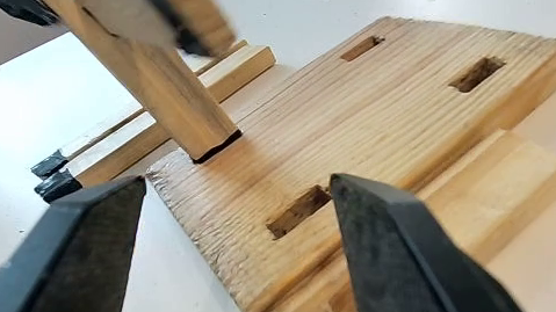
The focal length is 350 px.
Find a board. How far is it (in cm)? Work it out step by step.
Position in the image: (402, 98)
Edges: (197, 248), (502, 31)
Span in pixels = √((502 - 197)² + (248 - 31)²) = 374 px
Actual span ≈ 20.3 cm
Distance from the camera = focal length · actual span / span in pixels = 350 · 20.3 / 374 = 19.0 cm
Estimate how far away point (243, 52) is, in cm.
33.1
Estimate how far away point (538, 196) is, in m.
0.138
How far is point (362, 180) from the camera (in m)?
0.093
